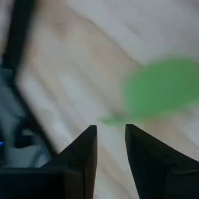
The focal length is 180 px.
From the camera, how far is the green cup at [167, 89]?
Depth: 0.192 m.
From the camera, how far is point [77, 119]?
Depth: 0.301 m.
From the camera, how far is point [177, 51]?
Depth: 0.180 m.
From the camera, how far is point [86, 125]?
Depth: 0.288 m.
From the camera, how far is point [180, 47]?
Depth: 0.178 m.
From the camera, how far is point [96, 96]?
Depth: 0.265 m.
